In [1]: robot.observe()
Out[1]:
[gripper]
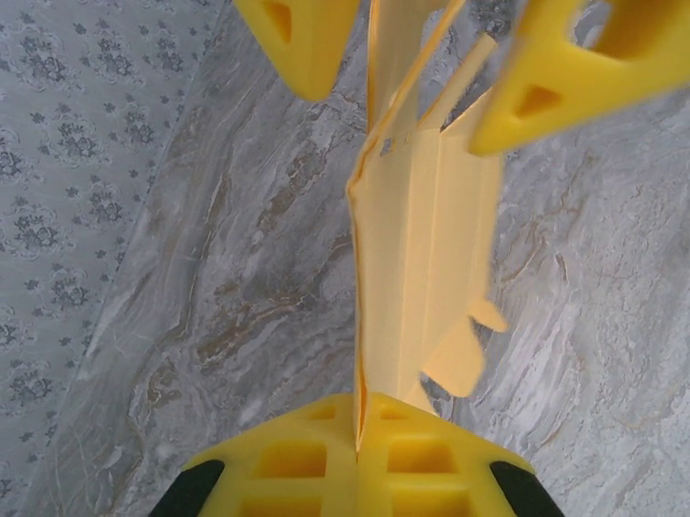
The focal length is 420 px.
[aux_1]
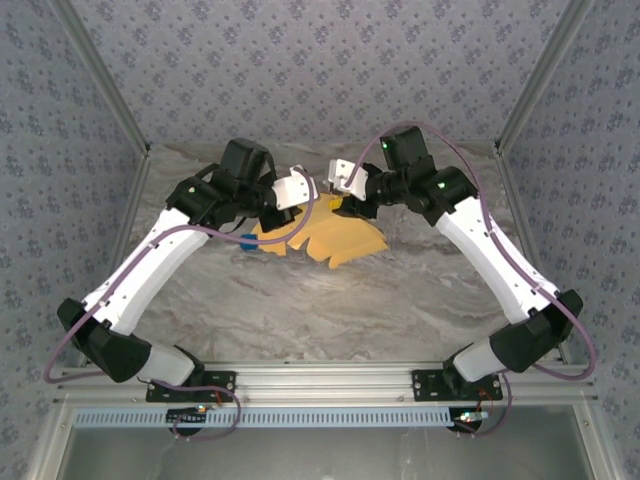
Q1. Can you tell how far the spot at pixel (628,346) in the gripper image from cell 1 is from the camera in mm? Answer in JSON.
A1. {"answer_mm": 326}

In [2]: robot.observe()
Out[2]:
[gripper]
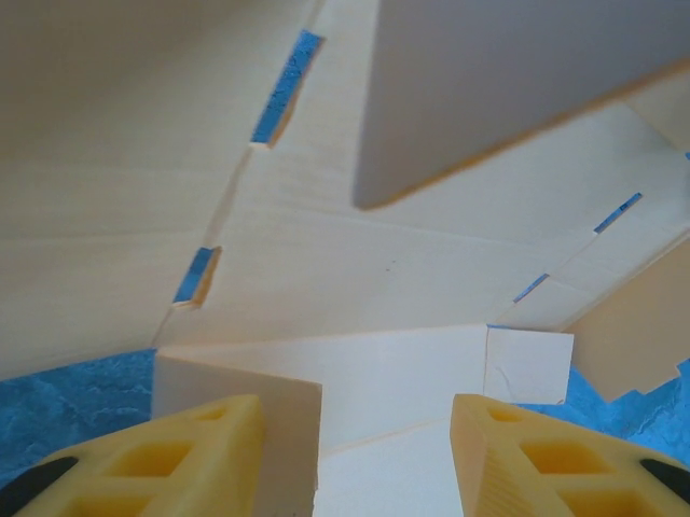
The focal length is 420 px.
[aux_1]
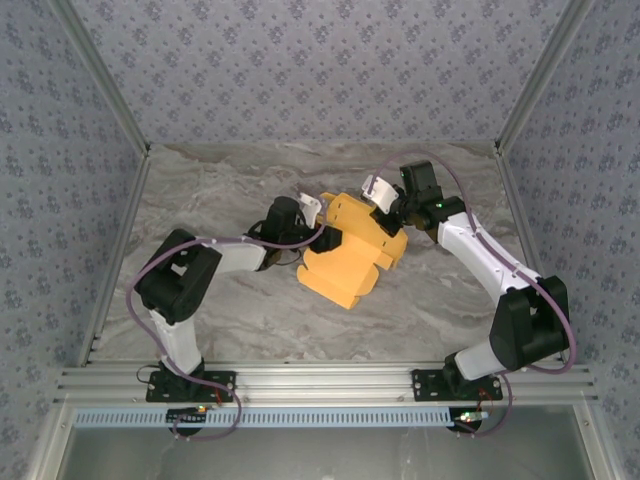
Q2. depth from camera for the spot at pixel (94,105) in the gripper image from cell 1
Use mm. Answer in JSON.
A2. {"answer_mm": 507}

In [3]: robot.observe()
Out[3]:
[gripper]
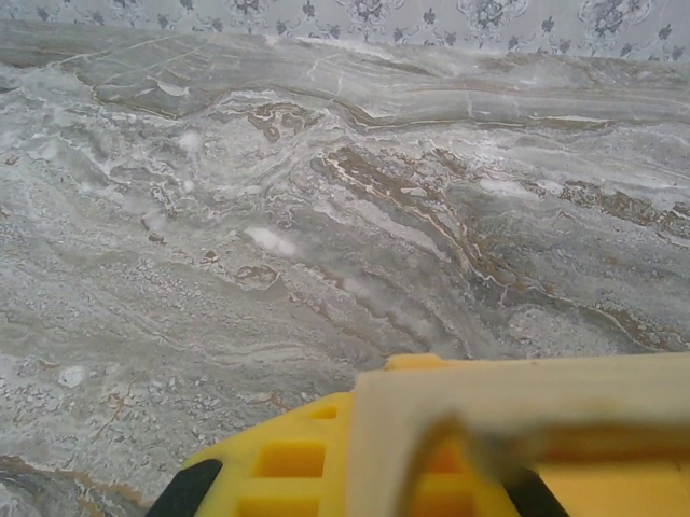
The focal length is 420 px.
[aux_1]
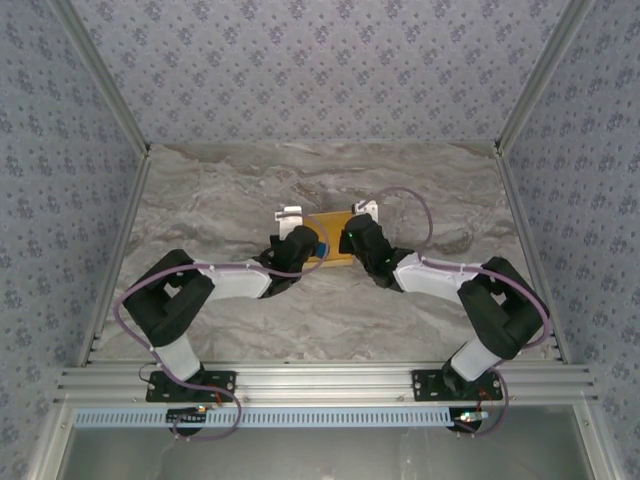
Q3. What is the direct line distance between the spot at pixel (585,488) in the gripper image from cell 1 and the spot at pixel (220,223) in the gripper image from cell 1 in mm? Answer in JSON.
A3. {"answer_mm": 441}

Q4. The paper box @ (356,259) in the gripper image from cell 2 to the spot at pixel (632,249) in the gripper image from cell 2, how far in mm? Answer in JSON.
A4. {"answer_mm": 145}

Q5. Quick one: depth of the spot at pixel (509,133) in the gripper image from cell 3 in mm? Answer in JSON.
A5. {"answer_mm": 318}

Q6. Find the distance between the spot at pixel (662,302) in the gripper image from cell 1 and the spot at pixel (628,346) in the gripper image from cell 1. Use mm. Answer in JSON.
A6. {"answer_mm": 44}

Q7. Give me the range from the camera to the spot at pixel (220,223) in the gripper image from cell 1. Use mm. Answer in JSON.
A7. {"answer_mm": 509}

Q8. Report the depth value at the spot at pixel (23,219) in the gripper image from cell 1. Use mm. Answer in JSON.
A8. {"answer_mm": 459}

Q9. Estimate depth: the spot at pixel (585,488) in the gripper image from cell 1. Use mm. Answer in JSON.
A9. {"answer_mm": 310}

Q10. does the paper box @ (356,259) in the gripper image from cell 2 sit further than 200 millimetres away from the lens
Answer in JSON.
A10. {"answer": false}

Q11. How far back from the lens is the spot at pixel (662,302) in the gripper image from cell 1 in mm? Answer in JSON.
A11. {"answer_mm": 326}

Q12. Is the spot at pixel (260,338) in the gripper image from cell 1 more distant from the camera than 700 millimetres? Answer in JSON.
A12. {"answer": false}

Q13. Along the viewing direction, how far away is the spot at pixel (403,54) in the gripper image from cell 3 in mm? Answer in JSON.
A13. {"answer_mm": 385}

